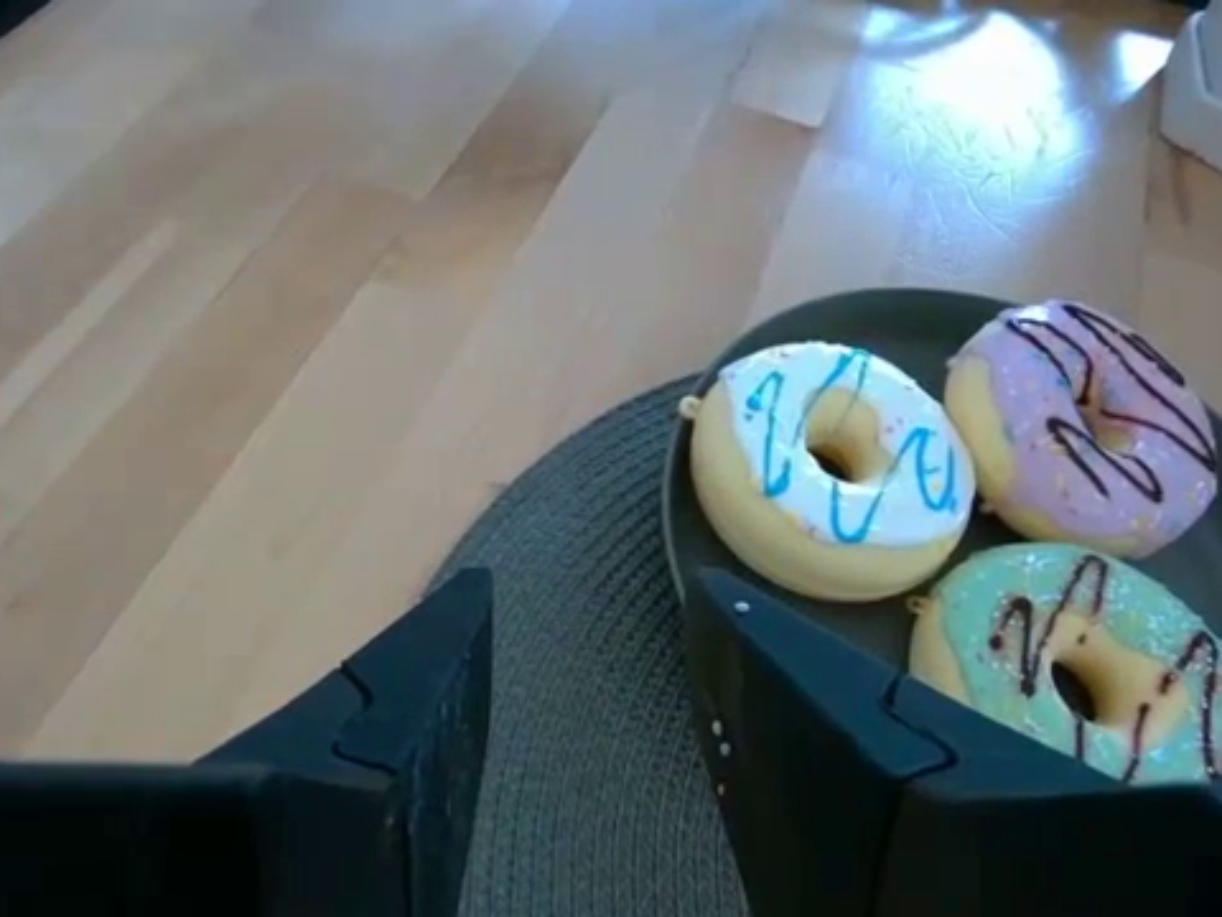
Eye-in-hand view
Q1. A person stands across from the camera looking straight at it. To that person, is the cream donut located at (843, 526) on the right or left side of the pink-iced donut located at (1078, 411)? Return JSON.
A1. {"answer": "right"}

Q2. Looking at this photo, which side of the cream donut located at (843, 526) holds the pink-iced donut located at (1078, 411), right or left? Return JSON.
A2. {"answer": "right"}

